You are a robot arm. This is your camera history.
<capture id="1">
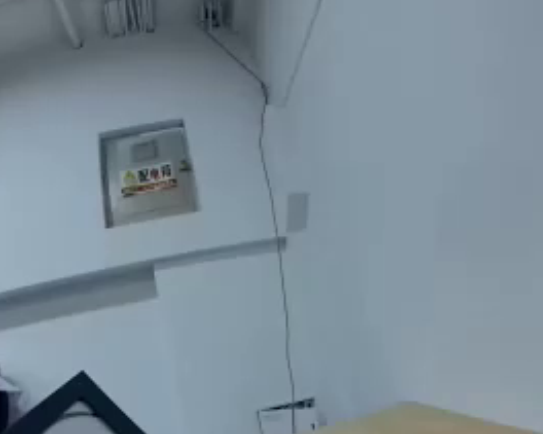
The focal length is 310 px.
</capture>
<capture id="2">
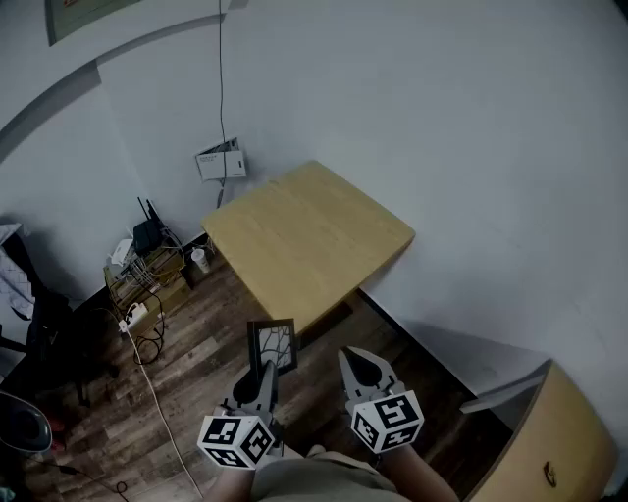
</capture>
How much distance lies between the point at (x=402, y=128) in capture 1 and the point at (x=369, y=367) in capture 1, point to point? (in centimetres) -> 80
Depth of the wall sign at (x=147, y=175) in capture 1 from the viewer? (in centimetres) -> 156
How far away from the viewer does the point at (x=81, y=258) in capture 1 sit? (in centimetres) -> 130
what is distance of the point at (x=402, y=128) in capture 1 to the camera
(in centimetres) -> 84
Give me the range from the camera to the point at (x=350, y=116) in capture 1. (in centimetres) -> 107
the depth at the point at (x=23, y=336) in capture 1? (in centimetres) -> 121
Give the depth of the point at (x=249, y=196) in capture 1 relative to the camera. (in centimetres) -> 155
